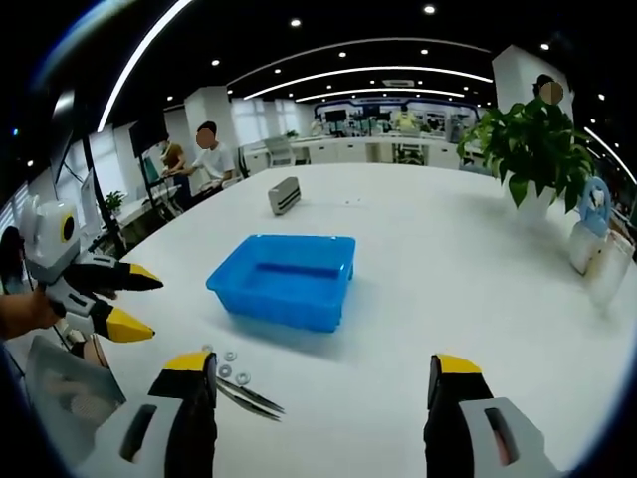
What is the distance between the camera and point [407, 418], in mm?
About 125mm
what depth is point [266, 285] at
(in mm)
About 297mm
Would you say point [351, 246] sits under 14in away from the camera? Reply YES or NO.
YES
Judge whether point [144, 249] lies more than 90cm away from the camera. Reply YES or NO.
NO
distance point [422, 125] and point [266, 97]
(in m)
About 4.086m
